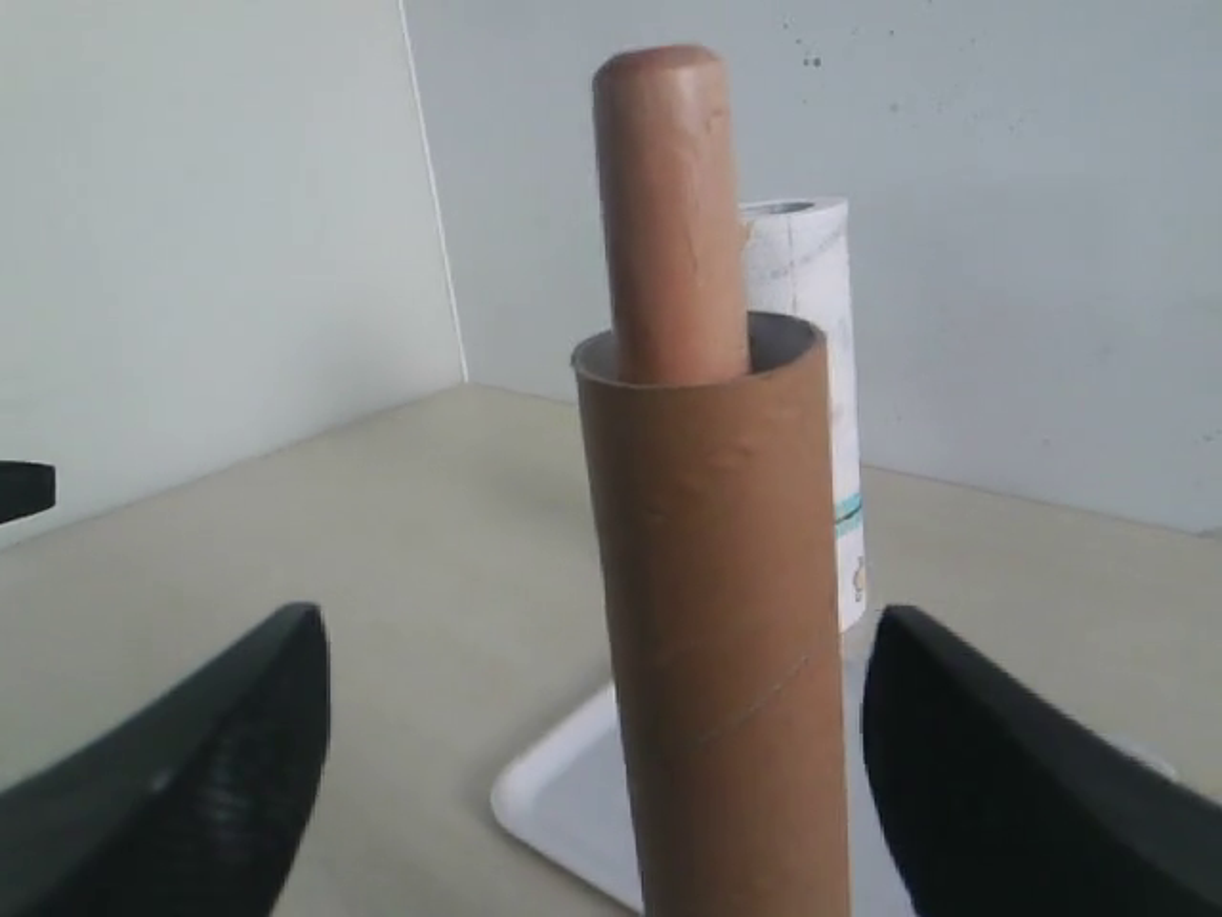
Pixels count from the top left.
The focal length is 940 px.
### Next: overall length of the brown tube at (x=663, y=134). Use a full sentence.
The span of the brown tube at (x=663, y=134) along its longest direction is 5.7 cm.

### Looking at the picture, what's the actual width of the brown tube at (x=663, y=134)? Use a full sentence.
The estimated width of the brown tube at (x=663, y=134) is 2.4 cm.

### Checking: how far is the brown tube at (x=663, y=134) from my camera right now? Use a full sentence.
The brown tube at (x=663, y=134) lies at roughly 15.8 cm from the camera.

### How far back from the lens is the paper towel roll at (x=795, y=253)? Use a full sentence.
The estimated depth of the paper towel roll at (x=795, y=253) from the camera is 49.5 cm.

